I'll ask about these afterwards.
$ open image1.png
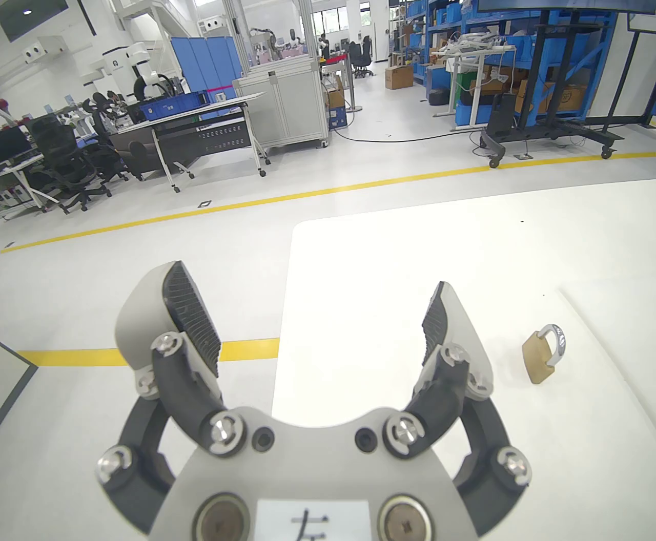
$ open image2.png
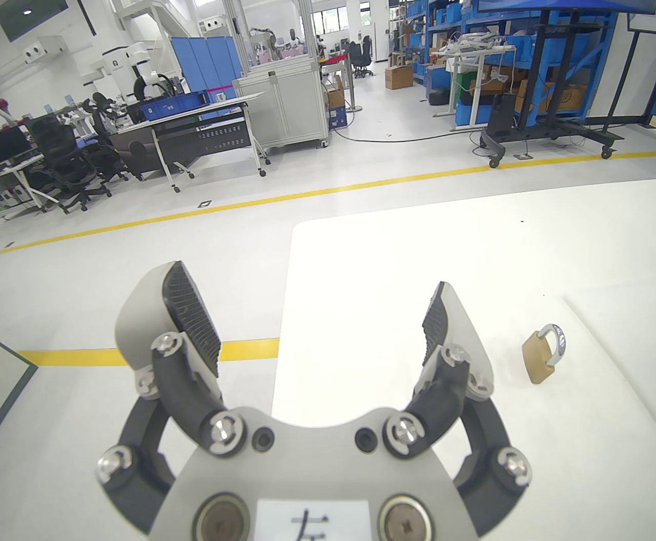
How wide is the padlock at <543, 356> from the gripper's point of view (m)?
0.04 metres
